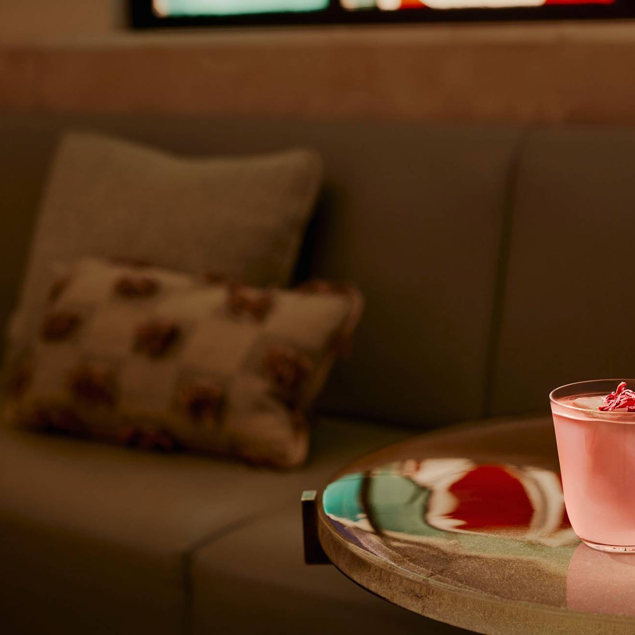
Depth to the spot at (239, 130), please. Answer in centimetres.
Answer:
Maybe 255.0 cm.
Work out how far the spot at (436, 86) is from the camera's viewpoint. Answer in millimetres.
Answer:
2646 mm from the camera.
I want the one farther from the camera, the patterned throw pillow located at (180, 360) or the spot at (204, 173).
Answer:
The spot at (204, 173) lies farther out.
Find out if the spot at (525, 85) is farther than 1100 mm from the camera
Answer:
yes
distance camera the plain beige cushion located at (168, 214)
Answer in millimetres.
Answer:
Close to 2341 mm.
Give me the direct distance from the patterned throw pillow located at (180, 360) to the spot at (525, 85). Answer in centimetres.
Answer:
approx 83.8 cm
